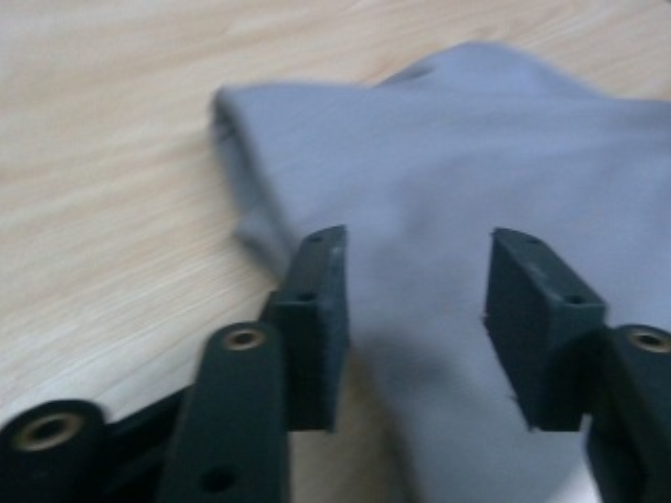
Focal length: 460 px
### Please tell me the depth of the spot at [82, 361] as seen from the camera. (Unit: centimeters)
16 cm.

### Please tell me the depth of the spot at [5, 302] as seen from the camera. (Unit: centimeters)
16 cm.

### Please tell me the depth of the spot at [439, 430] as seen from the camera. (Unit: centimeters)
12 cm.

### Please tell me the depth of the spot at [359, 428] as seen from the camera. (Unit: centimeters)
15 cm.

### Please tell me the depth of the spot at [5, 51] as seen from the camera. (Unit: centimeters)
23 cm.

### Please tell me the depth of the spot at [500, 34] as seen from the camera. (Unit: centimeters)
31 cm.

